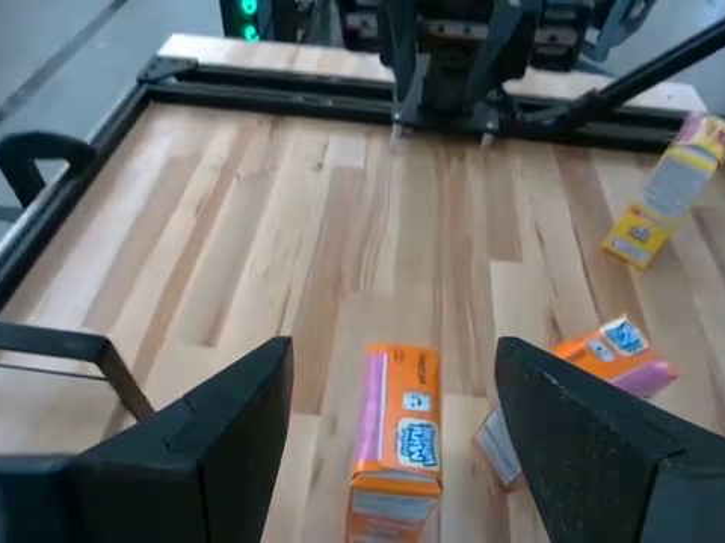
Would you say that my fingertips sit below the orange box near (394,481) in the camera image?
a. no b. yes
a
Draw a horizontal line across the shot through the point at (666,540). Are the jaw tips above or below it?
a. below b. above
b
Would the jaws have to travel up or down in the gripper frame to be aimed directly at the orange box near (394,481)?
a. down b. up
a
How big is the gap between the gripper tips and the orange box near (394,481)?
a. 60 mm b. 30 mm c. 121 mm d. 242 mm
c
